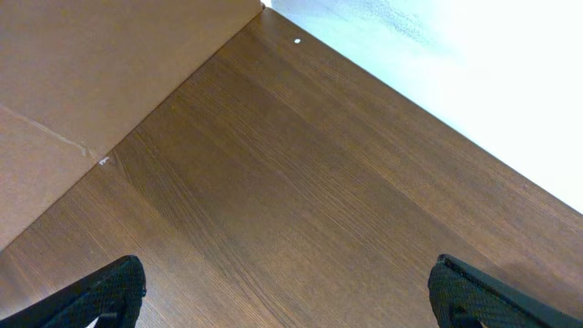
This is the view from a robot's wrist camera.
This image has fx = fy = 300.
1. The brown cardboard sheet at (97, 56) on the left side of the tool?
Yes.
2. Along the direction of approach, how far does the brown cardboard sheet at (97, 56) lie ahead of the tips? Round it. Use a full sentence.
Along where the gripper points, the separation between its tips and the brown cardboard sheet at (97, 56) is 34 centimeters.
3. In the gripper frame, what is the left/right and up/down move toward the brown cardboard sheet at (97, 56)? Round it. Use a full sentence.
Move the gripper 26 centimeters to the left and 3 centimeters up.
